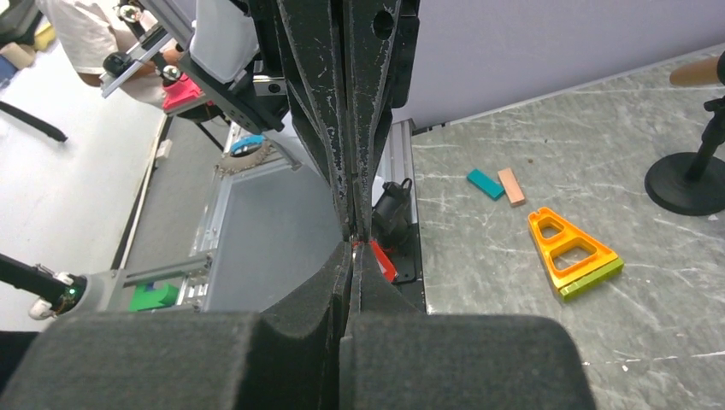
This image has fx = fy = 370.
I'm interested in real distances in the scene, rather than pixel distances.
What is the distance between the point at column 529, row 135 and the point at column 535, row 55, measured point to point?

about 15.6 cm

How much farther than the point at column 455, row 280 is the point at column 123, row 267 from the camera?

about 168.5 cm

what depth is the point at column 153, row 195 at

about 258.1 cm

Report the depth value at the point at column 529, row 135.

about 72.7 cm

